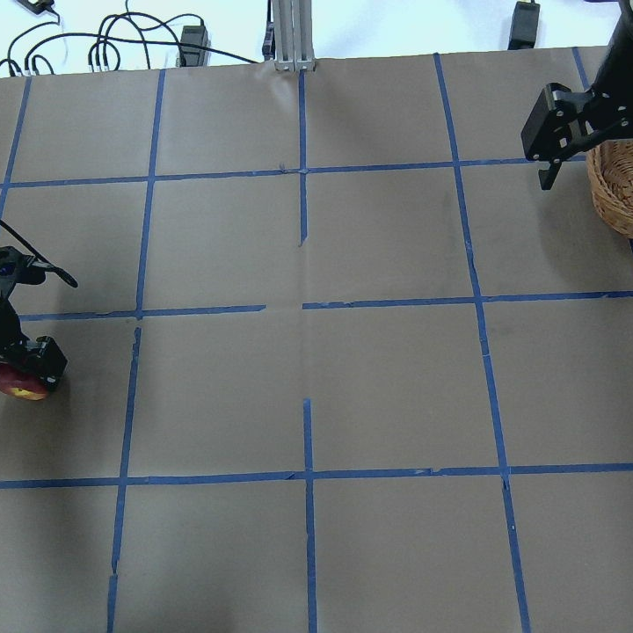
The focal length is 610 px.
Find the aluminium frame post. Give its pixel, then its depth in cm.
(293, 21), 97.4 cm
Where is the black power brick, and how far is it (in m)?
(524, 29), 1.154 m
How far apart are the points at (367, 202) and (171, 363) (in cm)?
38.5
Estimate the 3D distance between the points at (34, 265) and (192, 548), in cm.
39.4
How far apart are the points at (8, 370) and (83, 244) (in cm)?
24.4
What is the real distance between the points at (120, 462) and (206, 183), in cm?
45.0
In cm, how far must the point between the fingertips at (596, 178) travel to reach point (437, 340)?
35.2
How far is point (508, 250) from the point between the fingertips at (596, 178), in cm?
36.2
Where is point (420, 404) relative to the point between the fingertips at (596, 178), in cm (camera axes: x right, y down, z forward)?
-10.0, 24.0, 26.8
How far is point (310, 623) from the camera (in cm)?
71.4
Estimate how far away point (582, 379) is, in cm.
82.1
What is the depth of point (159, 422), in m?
0.827
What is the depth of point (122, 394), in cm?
84.2
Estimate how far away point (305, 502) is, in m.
0.770
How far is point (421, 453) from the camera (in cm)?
79.1
